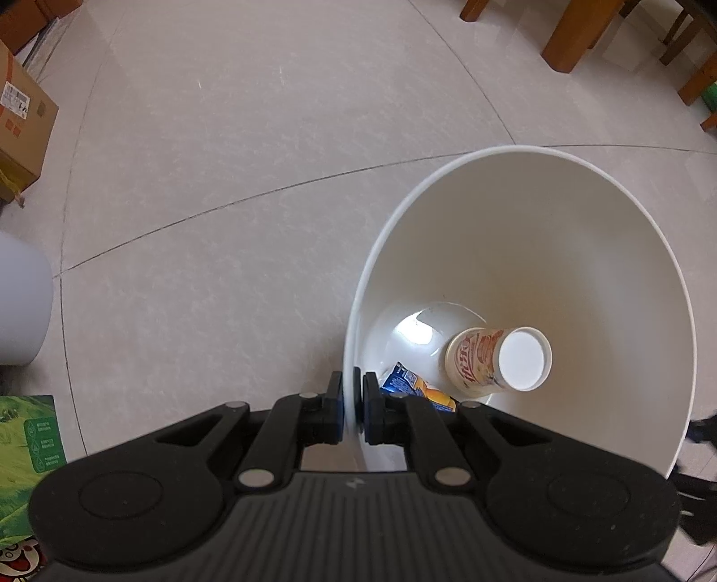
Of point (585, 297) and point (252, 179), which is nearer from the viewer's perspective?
point (585, 297)

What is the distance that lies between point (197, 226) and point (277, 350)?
0.187 meters

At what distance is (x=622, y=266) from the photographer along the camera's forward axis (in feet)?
0.597

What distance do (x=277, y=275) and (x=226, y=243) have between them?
0.258ft

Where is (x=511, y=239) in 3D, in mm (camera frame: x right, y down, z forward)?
(104, -41, 216)

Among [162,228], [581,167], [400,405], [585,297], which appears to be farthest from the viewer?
[162,228]

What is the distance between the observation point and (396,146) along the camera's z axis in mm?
428

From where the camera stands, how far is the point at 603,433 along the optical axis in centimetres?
18.9

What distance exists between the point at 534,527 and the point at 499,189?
0.588 feet

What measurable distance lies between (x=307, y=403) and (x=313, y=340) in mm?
261

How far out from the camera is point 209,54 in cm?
47.2

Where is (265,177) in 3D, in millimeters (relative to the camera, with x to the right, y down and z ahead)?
(-119, -154, 408)

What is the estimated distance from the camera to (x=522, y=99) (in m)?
0.473

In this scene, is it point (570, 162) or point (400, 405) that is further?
point (570, 162)

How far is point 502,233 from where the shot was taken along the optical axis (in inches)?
8.37

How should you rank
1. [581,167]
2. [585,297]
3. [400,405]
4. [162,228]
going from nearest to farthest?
[400,405], [581,167], [585,297], [162,228]

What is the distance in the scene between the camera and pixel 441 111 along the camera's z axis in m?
0.448

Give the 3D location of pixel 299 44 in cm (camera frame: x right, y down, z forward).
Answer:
(-10.6, -45.2, 47.7)

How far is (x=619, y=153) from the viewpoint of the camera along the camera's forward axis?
46.4 centimetres

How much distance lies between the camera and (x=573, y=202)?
0.176 meters

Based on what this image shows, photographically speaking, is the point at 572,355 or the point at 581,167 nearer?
the point at 581,167

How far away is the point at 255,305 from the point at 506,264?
26.2 cm

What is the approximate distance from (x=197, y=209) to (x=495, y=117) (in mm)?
459
